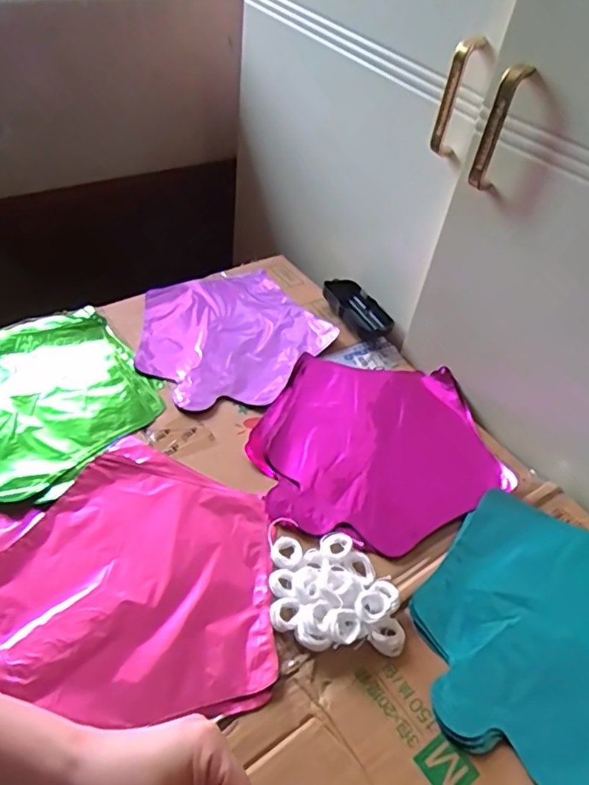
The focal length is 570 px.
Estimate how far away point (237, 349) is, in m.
0.679
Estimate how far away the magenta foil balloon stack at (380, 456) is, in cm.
58.1
